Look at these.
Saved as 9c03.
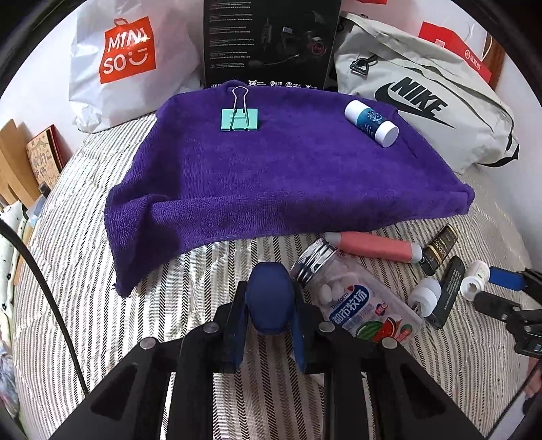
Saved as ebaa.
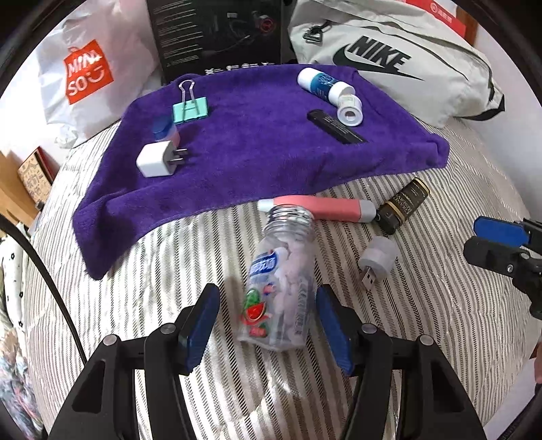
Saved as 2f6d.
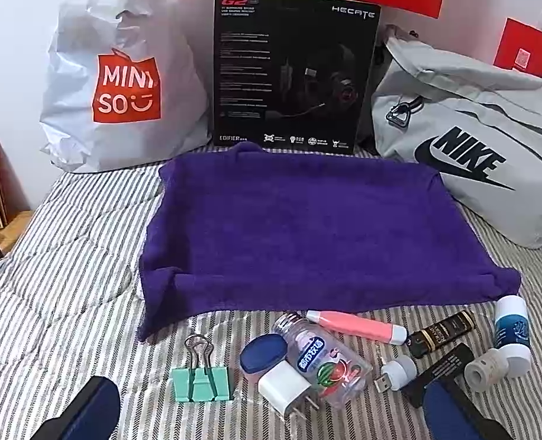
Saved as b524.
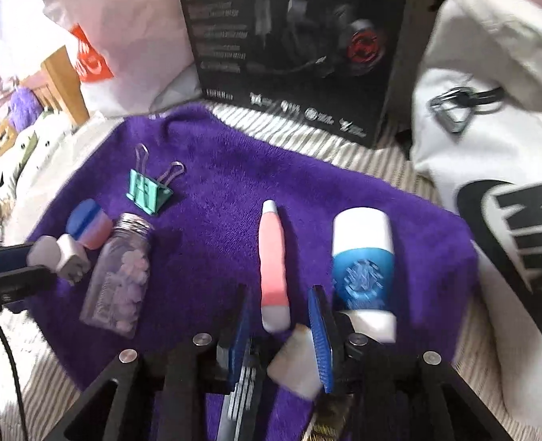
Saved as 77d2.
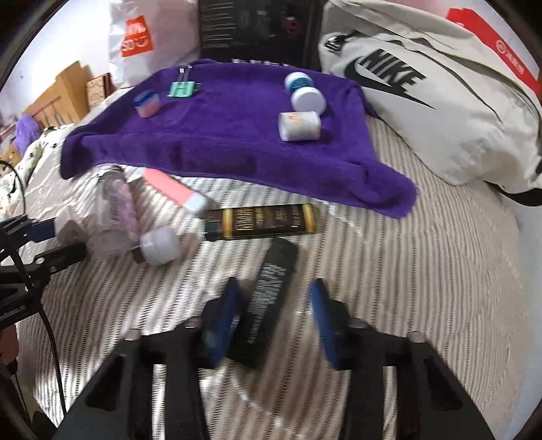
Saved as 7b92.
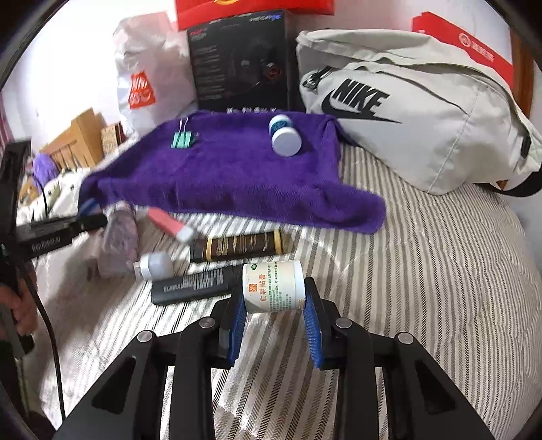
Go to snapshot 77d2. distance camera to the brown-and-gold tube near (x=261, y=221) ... 13.7 cm
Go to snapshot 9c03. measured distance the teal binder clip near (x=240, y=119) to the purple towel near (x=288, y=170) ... 9.0 cm
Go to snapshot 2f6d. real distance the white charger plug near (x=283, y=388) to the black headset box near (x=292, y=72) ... 38.8 cm
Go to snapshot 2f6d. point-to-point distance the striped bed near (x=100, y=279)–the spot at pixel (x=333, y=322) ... 22.5 cm
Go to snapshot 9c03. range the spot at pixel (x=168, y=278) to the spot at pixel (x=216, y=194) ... 7.4 cm
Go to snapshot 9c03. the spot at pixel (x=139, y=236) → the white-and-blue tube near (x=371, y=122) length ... 27.4 cm
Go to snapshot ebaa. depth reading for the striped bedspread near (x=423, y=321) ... 10.9 cm
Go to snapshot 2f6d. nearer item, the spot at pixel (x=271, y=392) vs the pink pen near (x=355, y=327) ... the spot at pixel (x=271, y=392)
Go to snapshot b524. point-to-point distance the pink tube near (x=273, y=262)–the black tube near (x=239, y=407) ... 8.8 cm
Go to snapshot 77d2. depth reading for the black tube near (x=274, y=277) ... 12.2 cm
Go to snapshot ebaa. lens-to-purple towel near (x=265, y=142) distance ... 18.3 cm
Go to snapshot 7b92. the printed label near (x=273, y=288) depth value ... 10.0 cm
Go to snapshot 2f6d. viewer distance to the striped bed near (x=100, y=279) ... 32.7 cm
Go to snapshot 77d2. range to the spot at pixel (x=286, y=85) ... 24.2 cm
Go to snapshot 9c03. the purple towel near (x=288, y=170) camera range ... 18.1 cm
